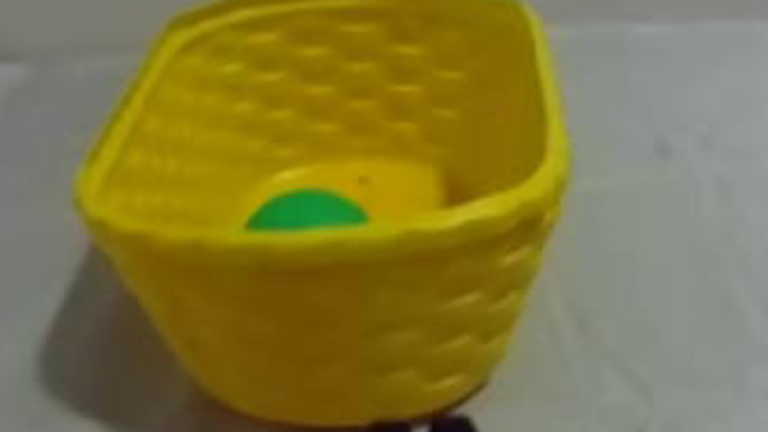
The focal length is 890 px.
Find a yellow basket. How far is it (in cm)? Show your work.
Pixel: (339, 327)
Edge pixels: (79, 204), (557, 204)
Size in pixels = 557 − 79 = 478 px
True size ≈ 17.6 cm
Distance = focal length × true size / size in pixels = 890 × 17.6 / 478 = 32.8 cm
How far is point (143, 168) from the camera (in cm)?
39.8
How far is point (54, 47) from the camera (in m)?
0.685
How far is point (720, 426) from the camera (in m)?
0.364
